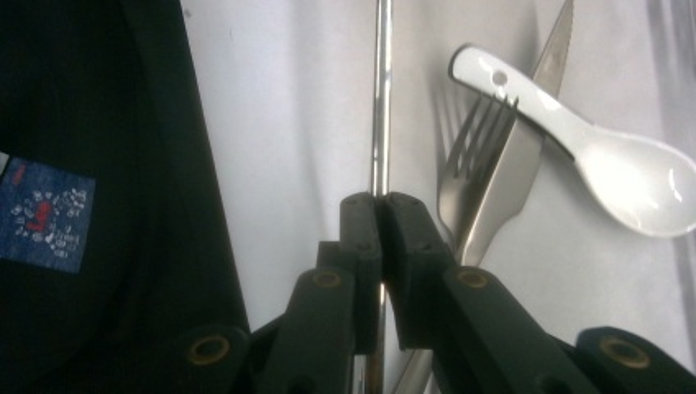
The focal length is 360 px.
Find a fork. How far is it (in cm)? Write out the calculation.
Position in the image: (485, 130)
Edges: (446, 167), (487, 182)
Span in the image = sqrt((487 - 446)**2 + (182 - 167)**2) = 44 px
Physical span ~ 1.9 cm
Depth = focal length * physical span / span in the image = 360 * 1.9 / 44 = 15.5 cm
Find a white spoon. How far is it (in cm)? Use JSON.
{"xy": [639, 174], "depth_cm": 16.5}
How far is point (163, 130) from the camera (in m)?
0.176
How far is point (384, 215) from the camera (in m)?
0.092
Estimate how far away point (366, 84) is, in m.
0.162
